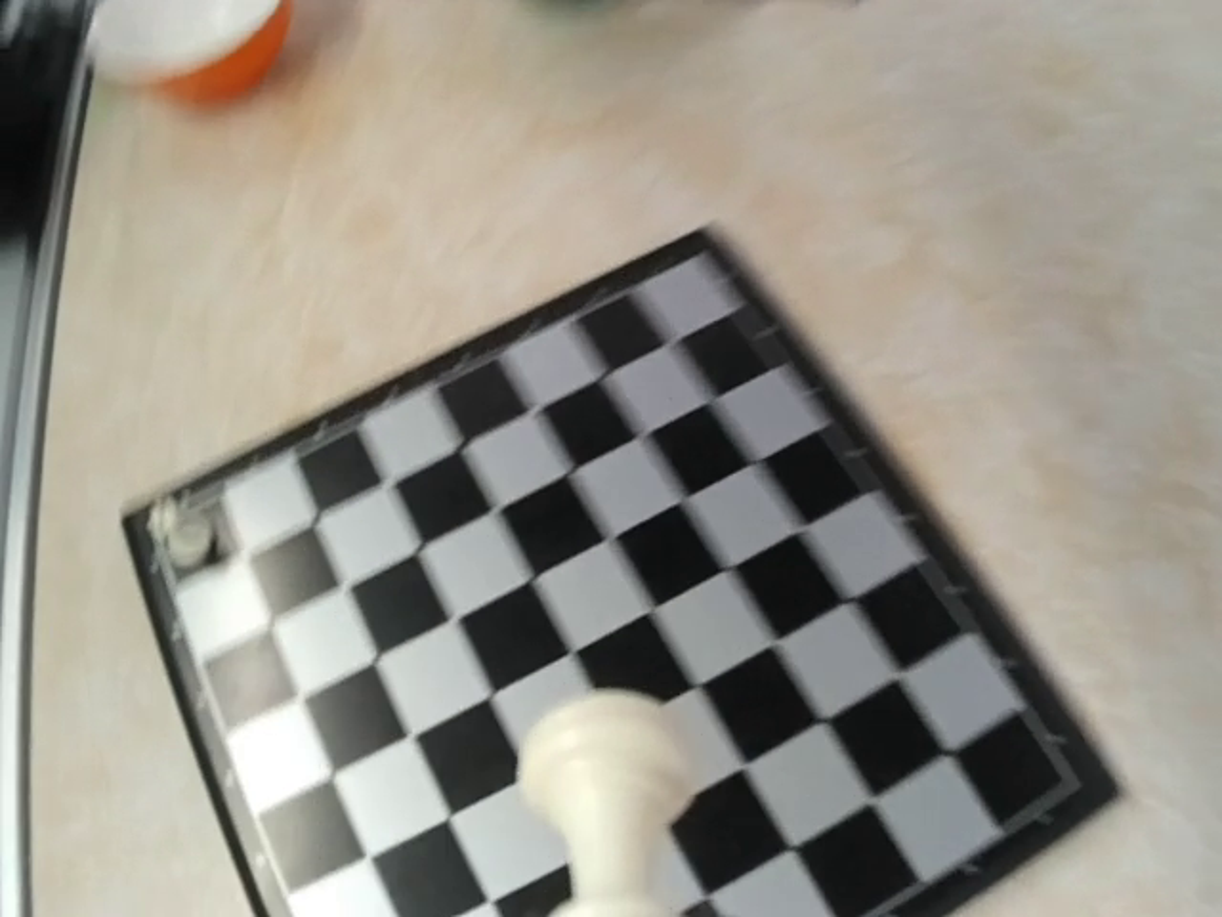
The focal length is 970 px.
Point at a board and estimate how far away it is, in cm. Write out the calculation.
Position in the image: (631, 491)
Edge pixels: (235, 858), (933, 516)
Apparent size = √((933 − 235)² + (858 − 516)²) = 777 px
True size ≈ 28.2 cm
Distance from the camera = focal length × true size ÷ apparent size = 970 × 28.2 ÷ 777 = 35.2 cm
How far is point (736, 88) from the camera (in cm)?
48.3
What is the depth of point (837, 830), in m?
0.31
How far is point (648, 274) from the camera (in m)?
0.41
